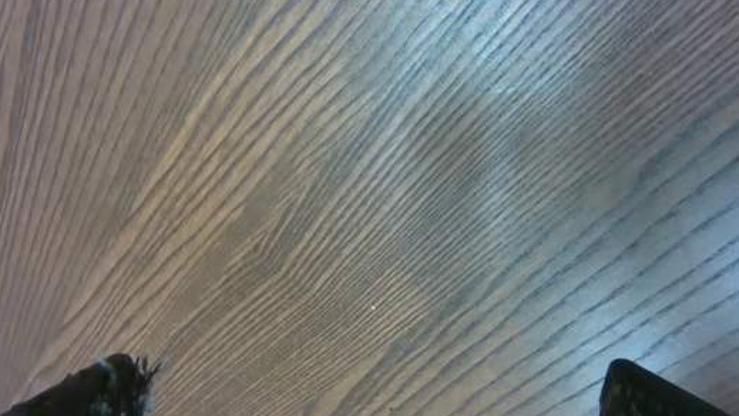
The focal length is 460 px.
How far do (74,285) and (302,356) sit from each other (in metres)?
0.185

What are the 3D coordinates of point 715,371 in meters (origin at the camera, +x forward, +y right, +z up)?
(0.192, 0.148, -0.070)

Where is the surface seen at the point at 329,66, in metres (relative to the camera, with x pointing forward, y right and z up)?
(0.211, -0.018, 0.064)

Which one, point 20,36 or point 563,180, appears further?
point 20,36

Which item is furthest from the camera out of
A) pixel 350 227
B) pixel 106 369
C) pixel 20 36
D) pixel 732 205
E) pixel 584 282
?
pixel 20 36

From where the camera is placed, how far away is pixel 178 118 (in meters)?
0.252

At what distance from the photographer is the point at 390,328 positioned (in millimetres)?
246

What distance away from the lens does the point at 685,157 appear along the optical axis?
171mm

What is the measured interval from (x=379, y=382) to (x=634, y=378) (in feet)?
0.634

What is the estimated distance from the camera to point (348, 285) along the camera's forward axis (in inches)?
9.71

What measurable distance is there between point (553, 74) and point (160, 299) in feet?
0.882

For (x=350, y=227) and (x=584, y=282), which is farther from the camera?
(x=350, y=227)

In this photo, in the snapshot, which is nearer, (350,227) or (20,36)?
(350,227)

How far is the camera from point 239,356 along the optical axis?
0.296 meters

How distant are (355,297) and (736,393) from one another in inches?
6.97

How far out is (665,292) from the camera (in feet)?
0.622

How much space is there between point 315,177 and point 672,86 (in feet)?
0.512

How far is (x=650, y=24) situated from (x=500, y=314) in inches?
5.32

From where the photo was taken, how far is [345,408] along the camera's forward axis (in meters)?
0.277

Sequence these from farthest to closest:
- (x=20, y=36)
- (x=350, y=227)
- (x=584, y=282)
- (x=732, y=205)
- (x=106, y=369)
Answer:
(x=20, y=36)
(x=350, y=227)
(x=584, y=282)
(x=732, y=205)
(x=106, y=369)

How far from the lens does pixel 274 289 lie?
267 millimetres

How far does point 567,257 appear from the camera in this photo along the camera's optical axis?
0.200m

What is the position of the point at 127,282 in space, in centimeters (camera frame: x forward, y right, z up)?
(31.1, -16.2, -5.0)
